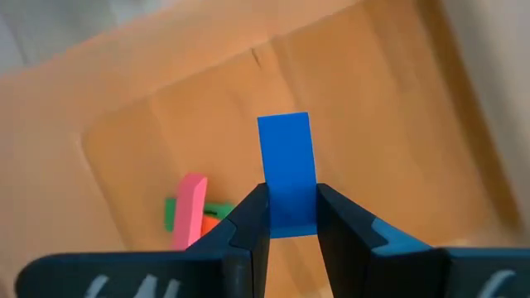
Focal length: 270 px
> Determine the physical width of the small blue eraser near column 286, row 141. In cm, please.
Around 1.9 centimetres, I'd say.
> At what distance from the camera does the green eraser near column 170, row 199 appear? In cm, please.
Its depth is about 18.0 centimetres.
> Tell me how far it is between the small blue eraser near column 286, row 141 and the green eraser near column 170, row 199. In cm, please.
They're about 11.5 centimetres apart.
